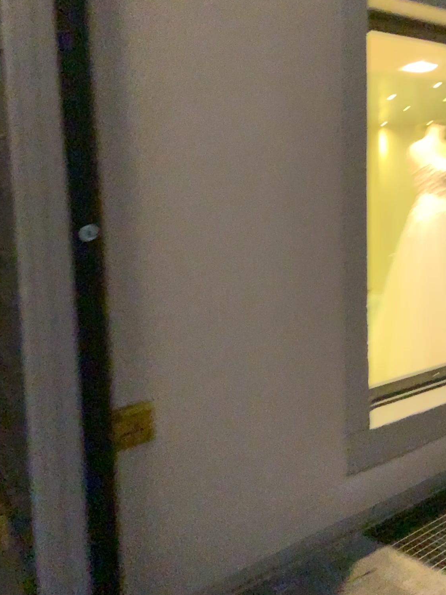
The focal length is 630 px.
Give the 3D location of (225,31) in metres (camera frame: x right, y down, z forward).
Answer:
(0.01, -0.83, 1.94)

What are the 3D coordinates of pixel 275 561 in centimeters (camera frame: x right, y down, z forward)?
(19, 93, 229)

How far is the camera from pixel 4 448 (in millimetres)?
2577

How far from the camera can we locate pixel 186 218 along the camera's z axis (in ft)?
6.32

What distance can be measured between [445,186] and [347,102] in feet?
6.46

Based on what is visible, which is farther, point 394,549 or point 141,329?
point 394,549

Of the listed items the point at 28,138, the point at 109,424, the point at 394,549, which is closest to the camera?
the point at 28,138

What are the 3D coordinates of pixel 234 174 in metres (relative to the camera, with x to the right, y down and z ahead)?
(0.04, -0.40, 2.02)

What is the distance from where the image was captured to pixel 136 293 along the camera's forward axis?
6.05ft

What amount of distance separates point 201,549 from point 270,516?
295 millimetres

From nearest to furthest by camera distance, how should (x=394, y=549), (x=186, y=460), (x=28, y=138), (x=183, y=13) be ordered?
1. (x=28, y=138)
2. (x=183, y=13)
3. (x=186, y=460)
4. (x=394, y=549)

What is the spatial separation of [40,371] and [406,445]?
64.6 inches

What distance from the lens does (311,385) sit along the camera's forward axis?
7.62ft

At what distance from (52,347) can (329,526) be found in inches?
53.2

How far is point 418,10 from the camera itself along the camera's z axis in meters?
2.52

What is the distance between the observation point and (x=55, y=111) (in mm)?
1623

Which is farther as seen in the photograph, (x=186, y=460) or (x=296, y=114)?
(x=296, y=114)

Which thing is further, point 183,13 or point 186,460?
point 186,460

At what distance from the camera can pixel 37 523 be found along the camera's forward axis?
5.97 feet

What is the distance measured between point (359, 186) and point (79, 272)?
1.18 m

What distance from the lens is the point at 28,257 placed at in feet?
6.06

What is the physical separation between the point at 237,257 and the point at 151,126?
1.68 ft

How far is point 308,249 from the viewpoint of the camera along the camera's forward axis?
88.6 inches
